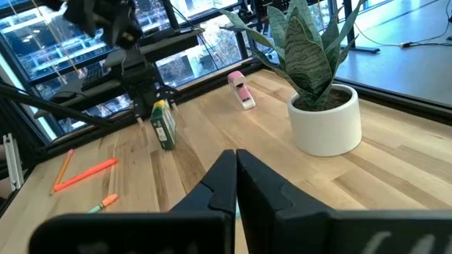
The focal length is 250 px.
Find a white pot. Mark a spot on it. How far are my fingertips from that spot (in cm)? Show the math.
Where the fingertips would meet: at (238, 160), depth ≈ 10.9 cm
White pot: at (326, 130), depth ≈ 34.2 cm
Ahead = object depth - fingertip depth = 34.2 - 10.9 = 23.3 cm
Right of the fingertips ≈ 14.2 cm
Down from the fingertips ≈ -0.1 cm
Straight-line distance = √(ahead² + right² + down²) = √(23.3² + 14.2² + (-0.1)²) = 27.3 cm
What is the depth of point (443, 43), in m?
2.395
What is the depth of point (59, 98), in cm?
102.8
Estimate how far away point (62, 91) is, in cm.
109.2
